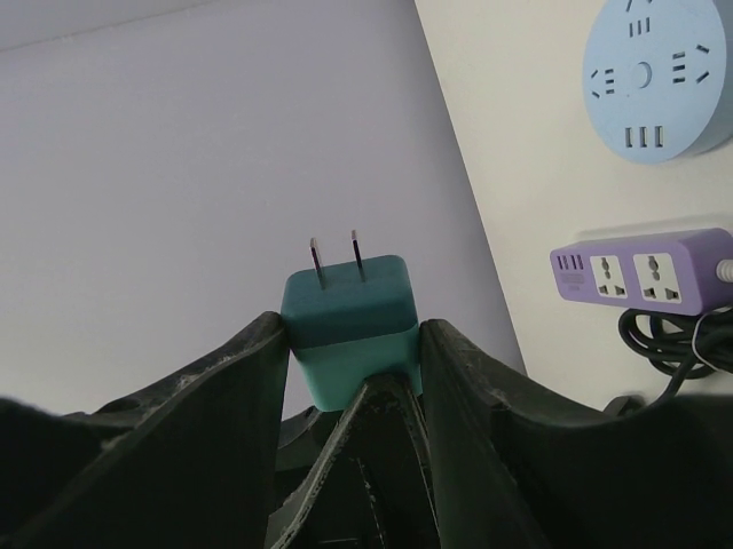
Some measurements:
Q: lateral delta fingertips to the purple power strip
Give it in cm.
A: right by 19.8 cm
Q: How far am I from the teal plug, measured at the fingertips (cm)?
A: 1.7 cm
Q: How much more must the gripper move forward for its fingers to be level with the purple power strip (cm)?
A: 10.5 cm
